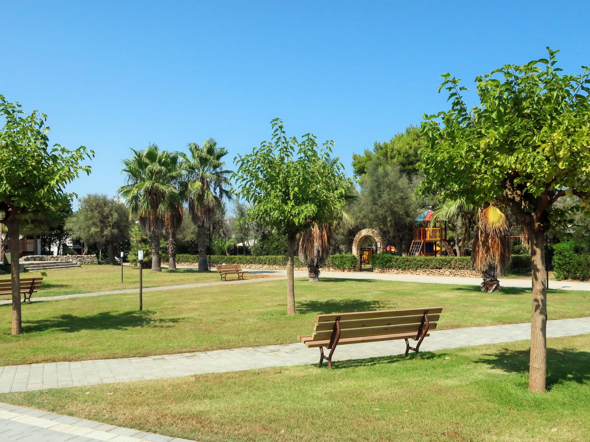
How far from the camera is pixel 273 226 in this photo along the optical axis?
1225cm

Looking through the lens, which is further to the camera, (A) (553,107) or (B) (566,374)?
(B) (566,374)

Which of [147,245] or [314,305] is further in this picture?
[147,245]

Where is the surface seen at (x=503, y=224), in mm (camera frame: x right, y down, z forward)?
(7559, 136, 17291)

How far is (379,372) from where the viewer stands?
6853 mm

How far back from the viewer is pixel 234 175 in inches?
479

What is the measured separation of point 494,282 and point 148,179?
1015 inches

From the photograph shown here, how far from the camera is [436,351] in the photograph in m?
8.30

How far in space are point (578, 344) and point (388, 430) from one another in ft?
20.2

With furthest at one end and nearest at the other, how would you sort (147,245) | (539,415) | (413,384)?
(147,245) > (413,384) > (539,415)

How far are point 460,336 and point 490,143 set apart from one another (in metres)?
5.65

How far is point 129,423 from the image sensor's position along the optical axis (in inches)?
190

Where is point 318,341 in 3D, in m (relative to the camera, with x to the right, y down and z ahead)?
(0.36, 1.83, 7.18)

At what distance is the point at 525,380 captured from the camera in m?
6.19

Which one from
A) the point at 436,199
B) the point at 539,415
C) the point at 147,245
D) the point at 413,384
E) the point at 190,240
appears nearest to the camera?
the point at 539,415

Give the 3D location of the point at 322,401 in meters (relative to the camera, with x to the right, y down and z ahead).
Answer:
(0.32, 2.09, 5.48)

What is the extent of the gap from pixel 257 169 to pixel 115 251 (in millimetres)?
43205

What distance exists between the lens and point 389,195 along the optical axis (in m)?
39.2

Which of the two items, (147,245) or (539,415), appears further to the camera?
(147,245)

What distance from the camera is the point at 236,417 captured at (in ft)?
16.2

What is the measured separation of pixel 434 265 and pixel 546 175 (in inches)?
1089

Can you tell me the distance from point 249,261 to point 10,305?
94.4 ft

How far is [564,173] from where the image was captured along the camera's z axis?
17.8ft
